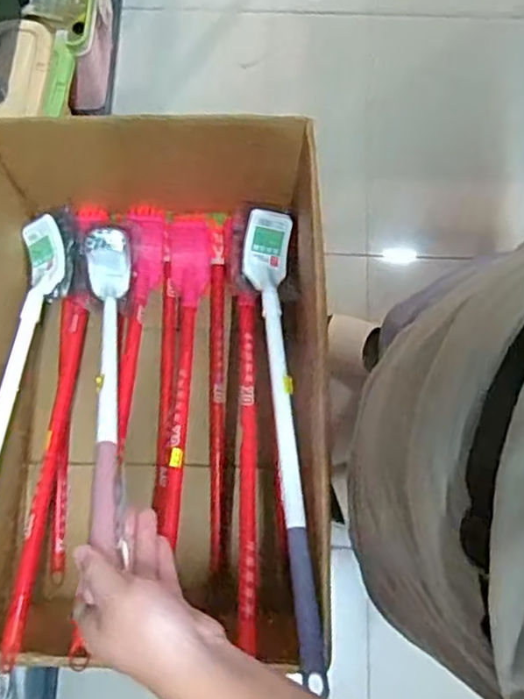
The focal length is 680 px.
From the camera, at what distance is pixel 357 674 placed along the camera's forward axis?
0.65 metres

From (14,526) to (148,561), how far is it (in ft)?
1.24

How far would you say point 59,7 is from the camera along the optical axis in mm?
1327

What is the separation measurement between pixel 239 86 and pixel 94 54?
44.7 centimetres

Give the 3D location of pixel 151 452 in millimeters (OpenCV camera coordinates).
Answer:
(-157, 140, 966)

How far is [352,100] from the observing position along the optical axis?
162.5cm

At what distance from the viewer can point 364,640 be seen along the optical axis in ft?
2.20

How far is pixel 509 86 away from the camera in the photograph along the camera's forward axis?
5.488 ft

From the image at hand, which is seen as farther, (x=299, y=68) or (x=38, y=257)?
(x=299, y=68)

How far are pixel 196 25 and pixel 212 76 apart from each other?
12.4 cm

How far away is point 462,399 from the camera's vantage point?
1.231 feet

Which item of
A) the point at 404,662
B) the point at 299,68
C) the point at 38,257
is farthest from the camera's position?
the point at 299,68

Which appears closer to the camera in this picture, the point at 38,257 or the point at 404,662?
the point at 404,662

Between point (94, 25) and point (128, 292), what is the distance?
0.65m

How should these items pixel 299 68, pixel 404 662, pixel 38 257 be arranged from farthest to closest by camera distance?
pixel 299 68 → pixel 38 257 → pixel 404 662

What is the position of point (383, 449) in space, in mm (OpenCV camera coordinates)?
(86, 69, 499)

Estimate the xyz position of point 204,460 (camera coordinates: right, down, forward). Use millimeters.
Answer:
(-82, 150, 969)

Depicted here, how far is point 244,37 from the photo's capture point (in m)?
1.58

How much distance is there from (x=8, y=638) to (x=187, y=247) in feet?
1.60

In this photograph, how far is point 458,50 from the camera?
1666 millimetres

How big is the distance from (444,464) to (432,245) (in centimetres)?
126.9

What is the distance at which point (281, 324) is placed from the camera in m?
0.80
